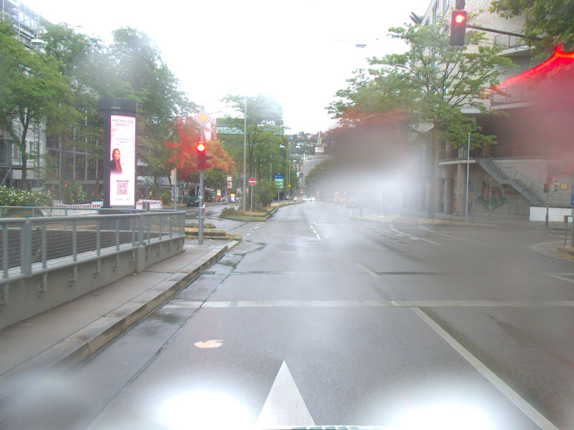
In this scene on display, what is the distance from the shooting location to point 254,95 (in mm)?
52781

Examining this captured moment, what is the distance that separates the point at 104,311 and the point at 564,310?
6.40 m

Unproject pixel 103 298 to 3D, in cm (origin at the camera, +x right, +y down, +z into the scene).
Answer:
(-263, 114, 843)

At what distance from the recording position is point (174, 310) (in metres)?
8.53

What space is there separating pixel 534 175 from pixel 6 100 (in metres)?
38.1

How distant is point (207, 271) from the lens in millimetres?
13157

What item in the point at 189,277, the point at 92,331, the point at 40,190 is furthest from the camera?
the point at 40,190

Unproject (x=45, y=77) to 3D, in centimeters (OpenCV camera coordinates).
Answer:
(-1519, -824, 3695)

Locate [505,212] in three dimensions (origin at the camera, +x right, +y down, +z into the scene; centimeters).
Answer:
(1829, -22, 4794)

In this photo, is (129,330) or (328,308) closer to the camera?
(129,330)

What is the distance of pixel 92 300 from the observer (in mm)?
8297

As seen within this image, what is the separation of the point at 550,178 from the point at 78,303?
34.7 metres

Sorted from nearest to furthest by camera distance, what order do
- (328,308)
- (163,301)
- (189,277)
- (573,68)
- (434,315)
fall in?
1. (434,315)
2. (328,308)
3. (163,301)
4. (189,277)
5. (573,68)

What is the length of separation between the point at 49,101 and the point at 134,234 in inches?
1313

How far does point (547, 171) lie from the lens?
44879 mm

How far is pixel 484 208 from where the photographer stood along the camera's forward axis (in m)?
50.2

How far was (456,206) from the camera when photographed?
185 feet

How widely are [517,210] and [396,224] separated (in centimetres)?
1442

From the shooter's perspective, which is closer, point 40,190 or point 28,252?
point 28,252

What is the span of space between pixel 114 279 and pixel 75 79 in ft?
117

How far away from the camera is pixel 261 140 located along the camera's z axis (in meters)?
54.6

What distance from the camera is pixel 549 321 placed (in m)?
7.45

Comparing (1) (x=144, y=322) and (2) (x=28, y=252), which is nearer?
(2) (x=28, y=252)
